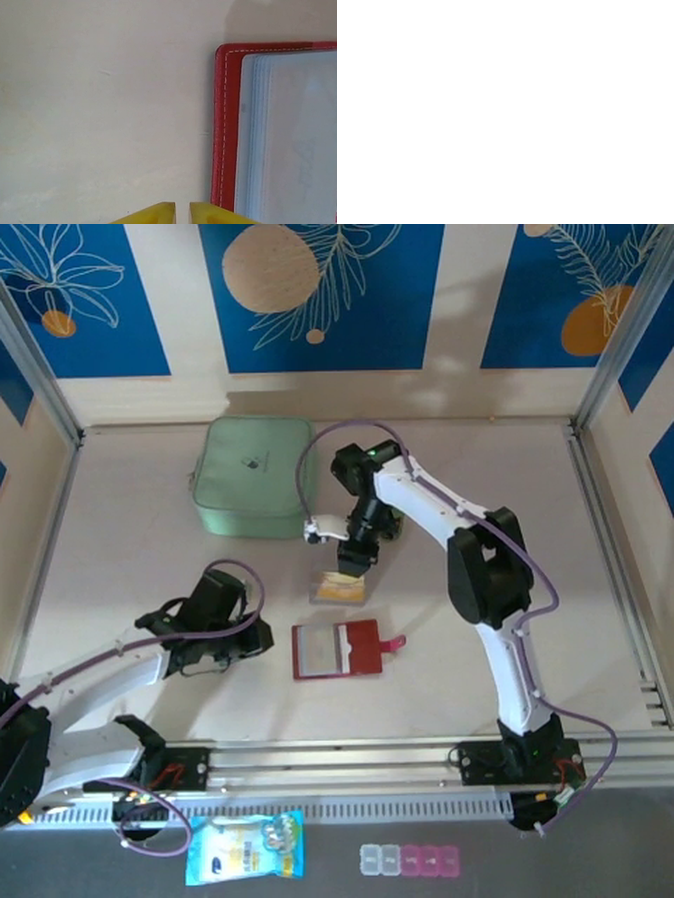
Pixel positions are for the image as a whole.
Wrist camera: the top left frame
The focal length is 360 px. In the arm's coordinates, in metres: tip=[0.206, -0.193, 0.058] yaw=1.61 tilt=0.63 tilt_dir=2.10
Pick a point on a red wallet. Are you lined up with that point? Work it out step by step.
Red wallet: pixel (321, 134)
Spot straight below the gripper: (117, 168)
Gap right in the image ~ 0.096 m
Gap up in the image ~ 0.000 m
Image right, in the arm's axes = (cos(yaw), sin(yaw)) = (cos(1.61), sin(1.61)) = (-0.039, 0.999)
Image up, in the arm's axes = (-sin(yaw), cos(yaw)) = (-0.999, -0.039)
Move = gap right * image right + gap up * image up = 0.096 * (-0.039, 0.999) + 0.000 * (-0.999, -0.039) = (-0.004, 0.096) m
Target = tip + move = (0.206, -0.193) + (-0.004, 0.096) = (0.202, -0.097) m
Length of the move = sqrt((-0.004)**2 + 0.096**2) = 0.096 m
Lined up (within 0.02 m)? 0.096 >= 0.02, so no
